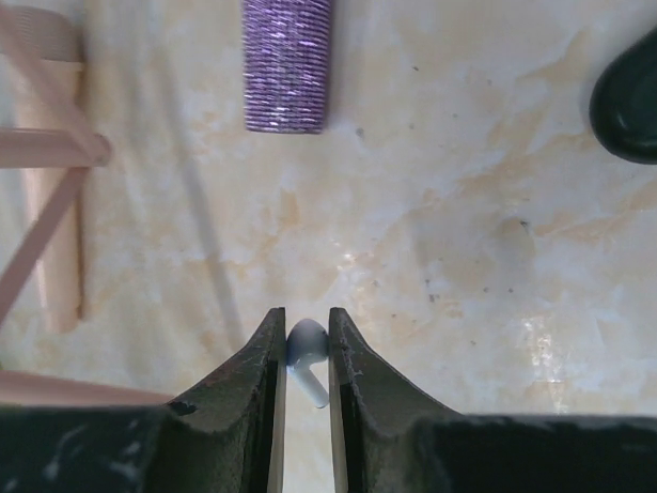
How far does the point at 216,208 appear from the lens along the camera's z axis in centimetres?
27.7

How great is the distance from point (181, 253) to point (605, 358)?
0.241 meters

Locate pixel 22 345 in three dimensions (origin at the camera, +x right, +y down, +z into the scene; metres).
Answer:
(-0.304, 0.099, 0.450)

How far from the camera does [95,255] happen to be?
352mm

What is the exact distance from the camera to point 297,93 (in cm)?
20.1

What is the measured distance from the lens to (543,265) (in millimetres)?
186

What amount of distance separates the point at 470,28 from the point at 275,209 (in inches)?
5.05

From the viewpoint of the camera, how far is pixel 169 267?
309 millimetres

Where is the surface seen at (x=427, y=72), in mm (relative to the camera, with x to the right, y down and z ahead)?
(42, -74, 197)

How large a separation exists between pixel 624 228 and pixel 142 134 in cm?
27.3

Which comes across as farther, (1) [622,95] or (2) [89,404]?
(2) [89,404]

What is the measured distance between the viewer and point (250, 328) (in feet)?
0.915

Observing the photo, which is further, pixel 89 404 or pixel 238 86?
pixel 238 86

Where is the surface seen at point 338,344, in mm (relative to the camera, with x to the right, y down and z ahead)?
(2, 23, 109)

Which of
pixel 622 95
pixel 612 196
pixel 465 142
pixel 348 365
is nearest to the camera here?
pixel 348 365

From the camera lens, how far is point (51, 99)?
223 mm

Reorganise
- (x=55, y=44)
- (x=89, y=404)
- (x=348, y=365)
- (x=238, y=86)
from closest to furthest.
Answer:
1. (x=348, y=365)
2. (x=89, y=404)
3. (x=238, y=86)
4. (x=55, y=44)

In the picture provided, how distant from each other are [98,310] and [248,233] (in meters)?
0.178

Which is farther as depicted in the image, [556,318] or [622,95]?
[556,318]

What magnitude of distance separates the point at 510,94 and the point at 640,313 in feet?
0.315

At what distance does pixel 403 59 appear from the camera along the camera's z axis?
0.202 metres

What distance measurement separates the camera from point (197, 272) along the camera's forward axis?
295 mm

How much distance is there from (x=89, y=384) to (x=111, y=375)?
0.561 feet
